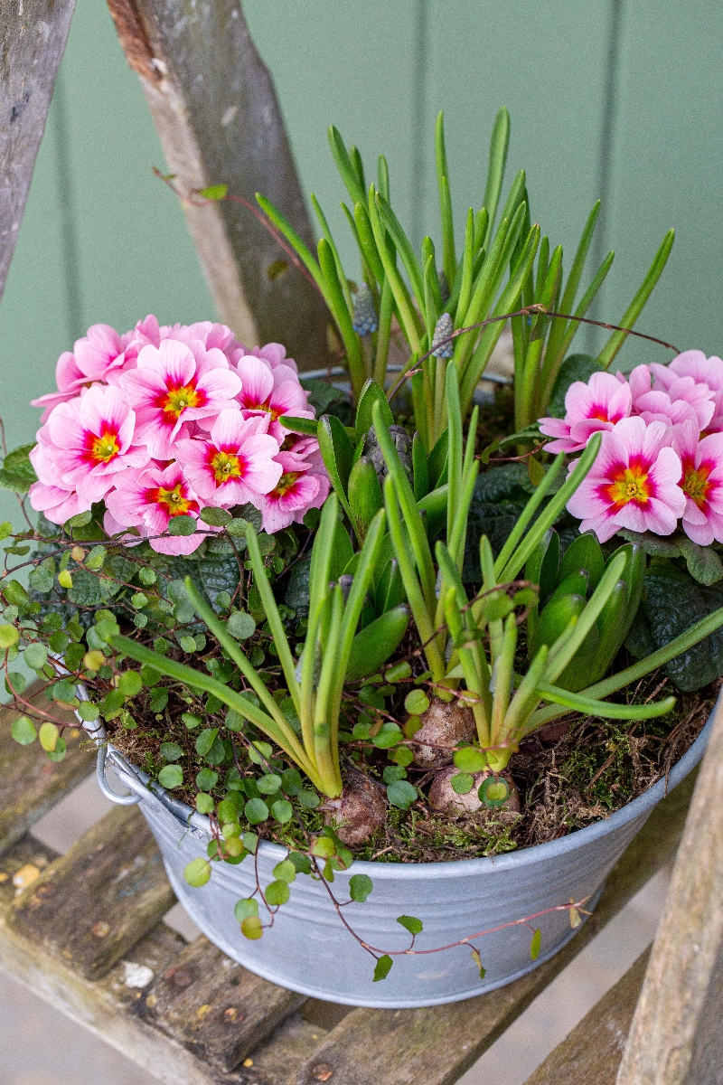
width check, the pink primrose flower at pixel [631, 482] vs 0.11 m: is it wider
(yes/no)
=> No.
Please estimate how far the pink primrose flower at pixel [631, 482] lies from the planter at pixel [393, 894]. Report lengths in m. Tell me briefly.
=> Around 0.196 m.
